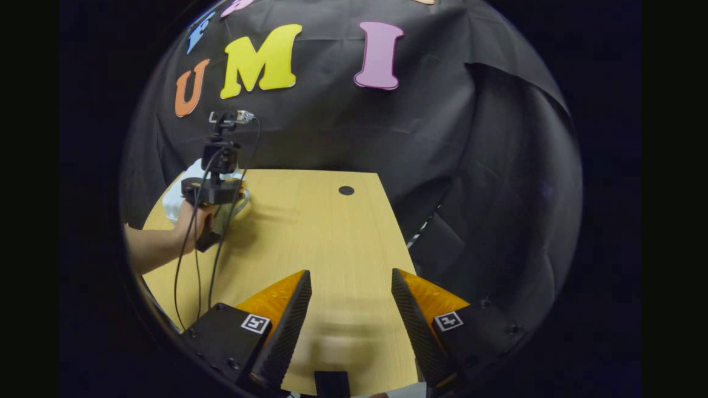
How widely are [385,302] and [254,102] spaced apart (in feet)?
2.676

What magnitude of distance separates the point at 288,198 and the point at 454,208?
77.9cm

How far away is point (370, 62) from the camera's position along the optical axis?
498 mm

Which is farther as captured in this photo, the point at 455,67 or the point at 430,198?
the point at 430,198

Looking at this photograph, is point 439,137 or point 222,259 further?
point 439,137

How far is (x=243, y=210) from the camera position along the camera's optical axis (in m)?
0.515

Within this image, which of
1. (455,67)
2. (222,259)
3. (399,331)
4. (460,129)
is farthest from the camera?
(460,129)

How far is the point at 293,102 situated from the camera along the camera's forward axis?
1.906 ft

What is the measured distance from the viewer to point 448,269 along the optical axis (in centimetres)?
90.7

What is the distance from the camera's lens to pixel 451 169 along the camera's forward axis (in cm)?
82.3

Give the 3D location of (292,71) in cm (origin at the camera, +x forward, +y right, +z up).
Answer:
(51.1, -21.5, 50.7)

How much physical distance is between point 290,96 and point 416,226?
935 mm

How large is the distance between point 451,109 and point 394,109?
267mm

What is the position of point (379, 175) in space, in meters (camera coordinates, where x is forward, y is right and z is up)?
(0.792, 0.108, 0.111)

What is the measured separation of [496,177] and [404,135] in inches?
17.48

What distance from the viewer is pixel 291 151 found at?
0.707m

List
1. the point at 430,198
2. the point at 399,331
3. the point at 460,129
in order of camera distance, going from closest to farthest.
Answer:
the point at 399,331, the point at 460,129, the point at 430,198

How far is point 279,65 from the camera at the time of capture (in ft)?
1.612

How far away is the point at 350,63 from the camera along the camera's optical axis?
499 millimetres

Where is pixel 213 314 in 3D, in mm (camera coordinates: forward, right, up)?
(61, -72, -68)

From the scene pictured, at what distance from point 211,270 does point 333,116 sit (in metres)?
0.655

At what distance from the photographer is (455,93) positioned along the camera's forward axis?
0.611 meters

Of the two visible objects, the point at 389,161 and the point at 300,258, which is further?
the point at 389,161
